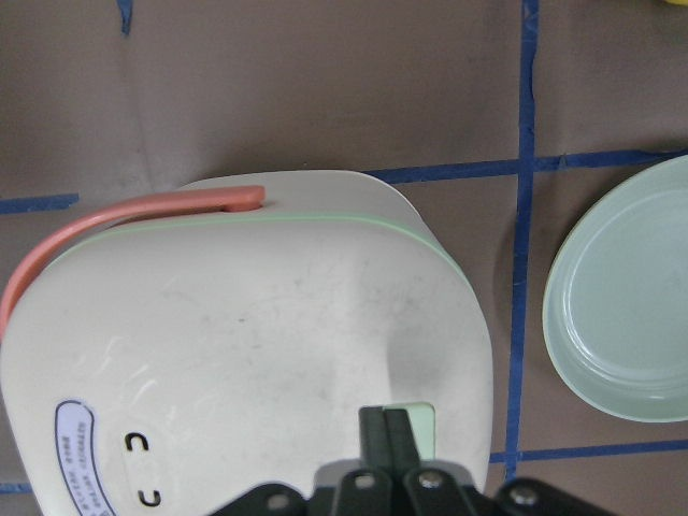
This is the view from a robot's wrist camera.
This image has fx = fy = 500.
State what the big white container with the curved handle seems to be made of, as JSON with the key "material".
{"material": "plastic"}
Please determine how far apart the button at pixel 421,412 and the spot at pixel 267,44 are. Round it. Write numbers in words.
Twenty-four centimetres
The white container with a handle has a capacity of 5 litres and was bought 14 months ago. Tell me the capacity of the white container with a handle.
The white container has a capacity of 5 litres.
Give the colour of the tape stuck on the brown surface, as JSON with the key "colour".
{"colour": "blue"}
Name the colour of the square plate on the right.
The plate is round; it's pale green.
